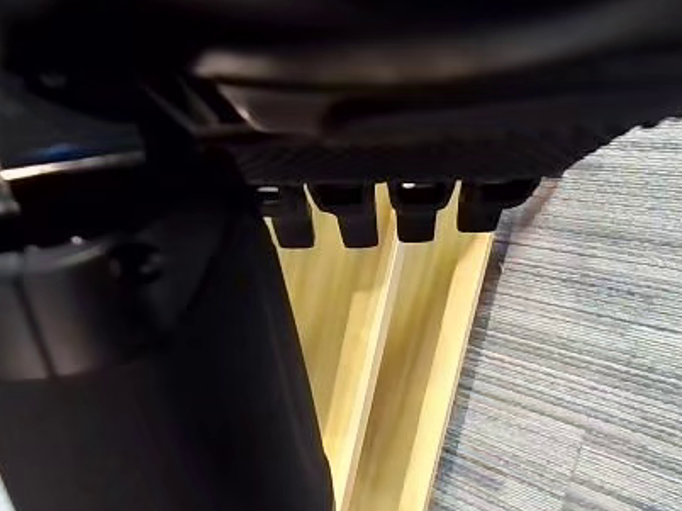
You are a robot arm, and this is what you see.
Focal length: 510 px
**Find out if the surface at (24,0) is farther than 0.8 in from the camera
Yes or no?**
Yes

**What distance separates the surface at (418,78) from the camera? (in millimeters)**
Approximately 50 mm

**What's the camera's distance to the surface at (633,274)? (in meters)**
Approximately 0.544 m

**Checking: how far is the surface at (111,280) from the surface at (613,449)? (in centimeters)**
Approximately 61.6 cm

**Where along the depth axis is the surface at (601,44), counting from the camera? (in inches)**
Approximately 1.8 in

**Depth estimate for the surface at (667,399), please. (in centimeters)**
Approximately 50.9 cm

